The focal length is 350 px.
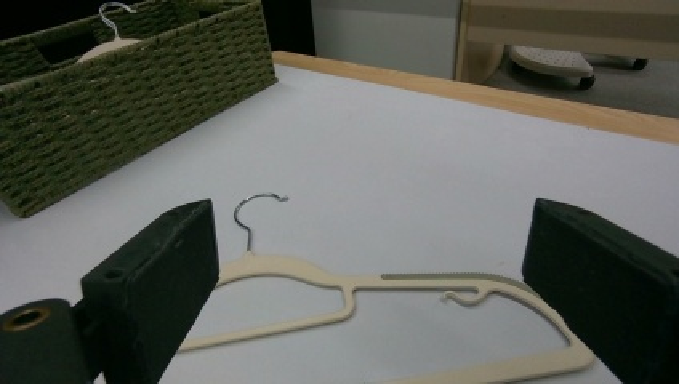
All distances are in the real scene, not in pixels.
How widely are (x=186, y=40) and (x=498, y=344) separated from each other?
0.46 meters

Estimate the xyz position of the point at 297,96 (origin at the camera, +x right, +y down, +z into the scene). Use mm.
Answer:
(-61, -138, 507)

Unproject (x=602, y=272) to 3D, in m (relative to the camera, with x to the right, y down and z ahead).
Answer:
(0.054, 0.017, 0.071)

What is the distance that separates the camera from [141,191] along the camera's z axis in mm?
374

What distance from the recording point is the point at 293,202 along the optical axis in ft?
1.09

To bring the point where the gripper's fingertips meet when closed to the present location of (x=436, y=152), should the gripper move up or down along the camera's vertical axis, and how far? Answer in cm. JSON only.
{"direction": "up", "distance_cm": 4.7}

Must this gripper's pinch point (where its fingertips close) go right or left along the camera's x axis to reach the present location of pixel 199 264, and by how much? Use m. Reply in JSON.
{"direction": "left", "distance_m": 0.042}

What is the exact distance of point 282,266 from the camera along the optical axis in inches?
10.64

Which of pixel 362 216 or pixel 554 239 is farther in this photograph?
pixel 362 216

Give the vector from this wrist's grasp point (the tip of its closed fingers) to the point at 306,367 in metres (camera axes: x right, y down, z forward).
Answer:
(-0.028, 0.101, 0.099)

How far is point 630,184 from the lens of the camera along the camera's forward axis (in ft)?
0.96

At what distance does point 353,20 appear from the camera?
160.9cm

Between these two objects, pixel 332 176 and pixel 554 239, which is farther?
pixel 332 176

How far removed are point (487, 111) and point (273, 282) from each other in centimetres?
31.9

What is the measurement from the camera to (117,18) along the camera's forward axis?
1.879ft

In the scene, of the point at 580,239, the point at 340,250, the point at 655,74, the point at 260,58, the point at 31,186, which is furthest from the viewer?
the point at 655,74

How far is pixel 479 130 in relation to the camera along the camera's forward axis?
385mm

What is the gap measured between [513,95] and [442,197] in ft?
0.84

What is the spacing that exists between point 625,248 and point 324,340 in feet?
0.62

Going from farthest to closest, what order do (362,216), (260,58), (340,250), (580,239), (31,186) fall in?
(260,58) → (31,186) → (362,216) → (340,250) → (580,239)

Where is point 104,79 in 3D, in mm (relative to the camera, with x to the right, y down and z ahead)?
(-253, -122, 374)

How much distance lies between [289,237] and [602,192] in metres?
0.27

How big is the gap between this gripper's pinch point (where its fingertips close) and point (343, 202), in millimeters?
211

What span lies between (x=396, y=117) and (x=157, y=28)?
0.49 meters

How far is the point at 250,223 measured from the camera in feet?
1.04

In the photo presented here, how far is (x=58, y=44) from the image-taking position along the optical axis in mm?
536

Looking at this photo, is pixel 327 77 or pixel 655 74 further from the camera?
pixel 655 74
